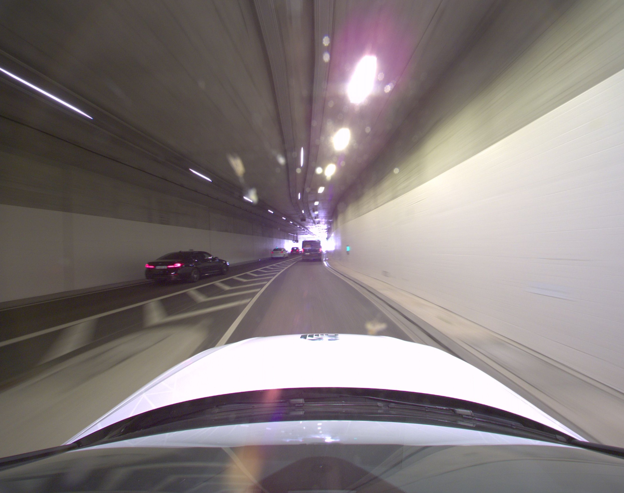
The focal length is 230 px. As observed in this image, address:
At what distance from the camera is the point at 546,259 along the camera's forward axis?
294 centimetres

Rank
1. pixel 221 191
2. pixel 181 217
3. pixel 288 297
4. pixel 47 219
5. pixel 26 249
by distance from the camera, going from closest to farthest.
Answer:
1. pixel 288 297
2. pixel 26 249
3. pixel 47 219
4. pixel 221 191
5. pixel 181 217

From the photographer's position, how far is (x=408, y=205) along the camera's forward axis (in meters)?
6.94

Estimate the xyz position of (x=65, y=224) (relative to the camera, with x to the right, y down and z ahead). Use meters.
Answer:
(-9.64, -0.79, 8.97)

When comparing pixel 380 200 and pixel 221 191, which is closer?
pixel 380 200

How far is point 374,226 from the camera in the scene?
10.3m

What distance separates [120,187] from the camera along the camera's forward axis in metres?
11.4

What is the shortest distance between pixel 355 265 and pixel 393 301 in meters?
7.80

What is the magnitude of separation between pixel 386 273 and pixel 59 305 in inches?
413

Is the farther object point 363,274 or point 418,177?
point 363,274

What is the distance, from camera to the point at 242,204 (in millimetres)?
18708

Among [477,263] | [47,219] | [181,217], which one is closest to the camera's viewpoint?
[477,263]

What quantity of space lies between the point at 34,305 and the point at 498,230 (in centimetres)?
1170

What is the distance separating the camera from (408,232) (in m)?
7.01

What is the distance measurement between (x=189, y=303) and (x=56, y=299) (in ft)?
16.1

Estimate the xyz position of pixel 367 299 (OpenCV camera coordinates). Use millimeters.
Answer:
(1433, 1503, 6597)

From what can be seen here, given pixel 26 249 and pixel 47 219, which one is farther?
pixel 47 219

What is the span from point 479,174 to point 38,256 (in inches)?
520

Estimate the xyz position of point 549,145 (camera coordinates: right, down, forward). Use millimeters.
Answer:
(2839, -1190, 2837)

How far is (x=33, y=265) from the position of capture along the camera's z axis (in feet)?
26.2

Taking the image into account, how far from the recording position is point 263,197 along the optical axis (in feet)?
54.7

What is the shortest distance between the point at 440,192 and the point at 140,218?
1403cm

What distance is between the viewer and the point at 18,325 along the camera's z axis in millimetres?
4873
